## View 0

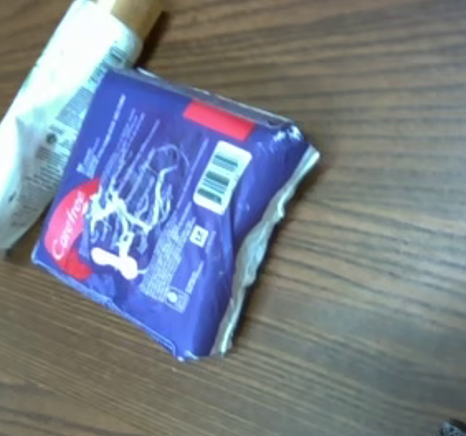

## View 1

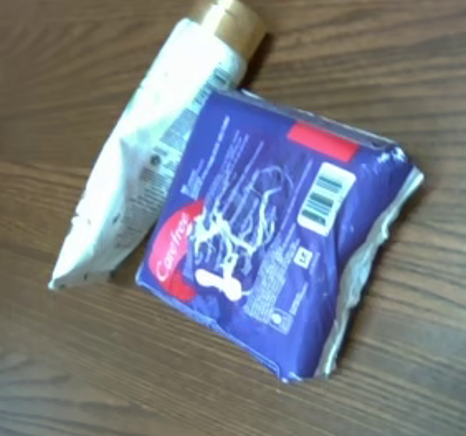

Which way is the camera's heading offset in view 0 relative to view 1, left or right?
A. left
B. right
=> B
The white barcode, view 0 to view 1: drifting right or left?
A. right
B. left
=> A
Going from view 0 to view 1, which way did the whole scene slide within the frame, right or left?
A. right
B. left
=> A
